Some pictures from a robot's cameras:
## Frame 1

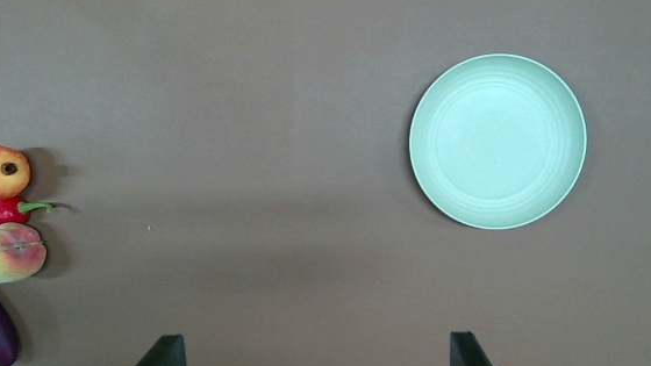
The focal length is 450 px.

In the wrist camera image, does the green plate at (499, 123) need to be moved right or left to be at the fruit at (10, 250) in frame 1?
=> Left
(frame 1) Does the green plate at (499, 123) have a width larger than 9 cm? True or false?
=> True
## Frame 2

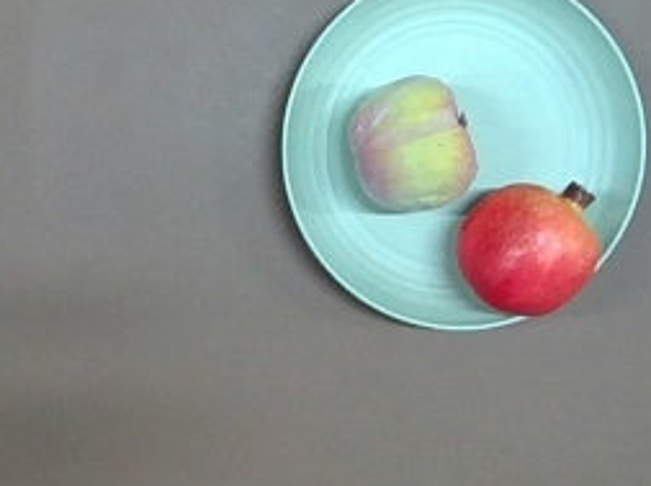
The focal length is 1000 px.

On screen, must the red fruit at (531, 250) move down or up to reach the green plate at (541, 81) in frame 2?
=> Up
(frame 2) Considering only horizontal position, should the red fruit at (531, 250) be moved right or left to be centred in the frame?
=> Left
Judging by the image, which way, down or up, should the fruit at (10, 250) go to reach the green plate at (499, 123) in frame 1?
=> Up
